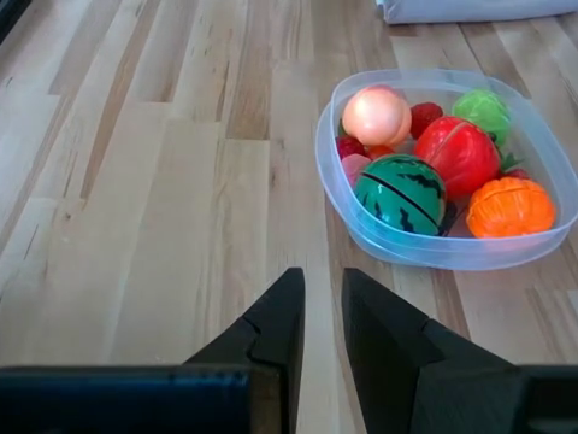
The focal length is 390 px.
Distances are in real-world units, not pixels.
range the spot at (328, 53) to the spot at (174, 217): 24.9 centimetres
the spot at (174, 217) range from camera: 28.6 centimetres
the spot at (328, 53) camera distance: 41.3 centimetres
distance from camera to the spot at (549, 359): 23.8 centimetres
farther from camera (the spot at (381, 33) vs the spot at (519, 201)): the spot at (381, 33)
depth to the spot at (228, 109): 35.5 centimetres
